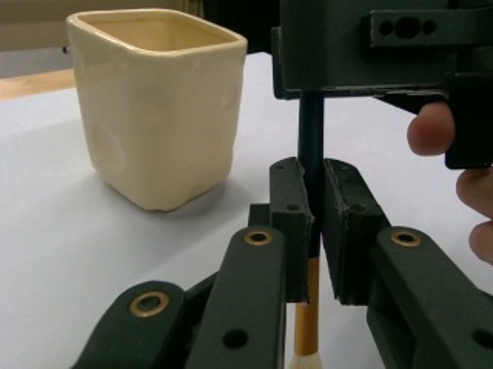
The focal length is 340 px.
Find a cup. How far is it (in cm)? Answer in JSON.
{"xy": [157, 59], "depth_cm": 16.3}
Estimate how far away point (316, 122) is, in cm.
9.1
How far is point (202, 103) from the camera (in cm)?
19.7
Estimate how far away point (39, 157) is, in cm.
25.9
